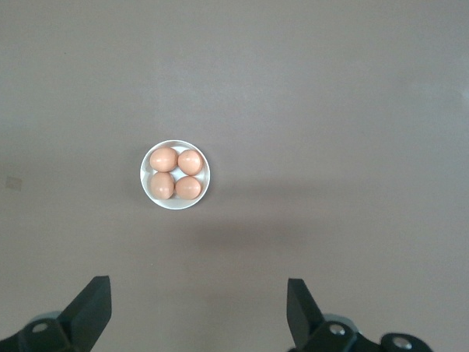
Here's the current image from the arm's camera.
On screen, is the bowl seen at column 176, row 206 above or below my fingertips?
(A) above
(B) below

A

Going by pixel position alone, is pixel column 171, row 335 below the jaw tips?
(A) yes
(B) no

A

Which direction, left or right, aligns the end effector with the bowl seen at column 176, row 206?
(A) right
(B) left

B

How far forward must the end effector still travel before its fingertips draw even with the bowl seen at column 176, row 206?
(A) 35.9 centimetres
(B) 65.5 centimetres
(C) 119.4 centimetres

A

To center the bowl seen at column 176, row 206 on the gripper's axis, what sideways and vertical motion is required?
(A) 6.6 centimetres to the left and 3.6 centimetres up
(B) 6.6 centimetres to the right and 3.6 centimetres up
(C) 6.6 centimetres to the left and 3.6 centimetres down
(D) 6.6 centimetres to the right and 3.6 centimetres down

C

